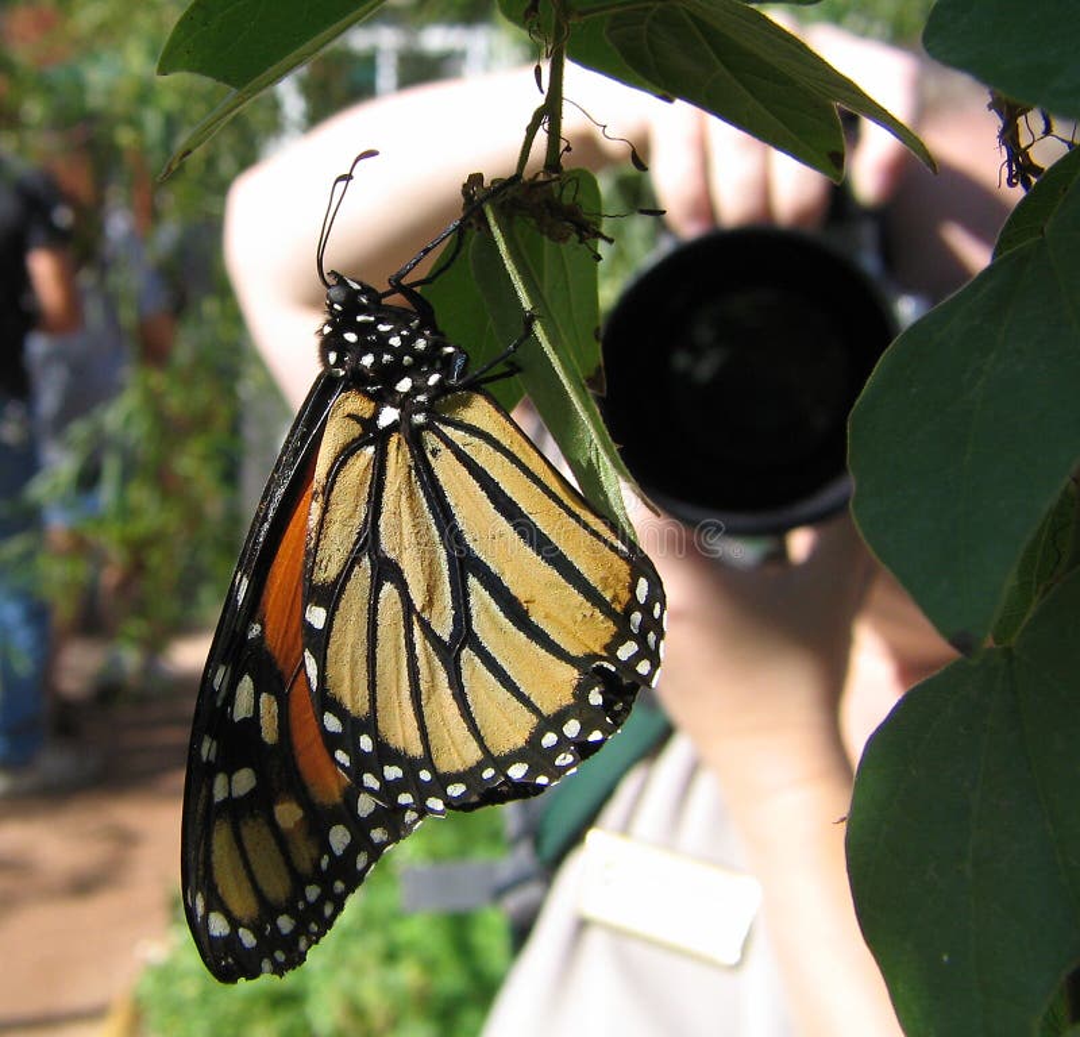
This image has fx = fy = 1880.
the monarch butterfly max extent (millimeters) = 66
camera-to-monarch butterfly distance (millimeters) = 160
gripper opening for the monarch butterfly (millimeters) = 34
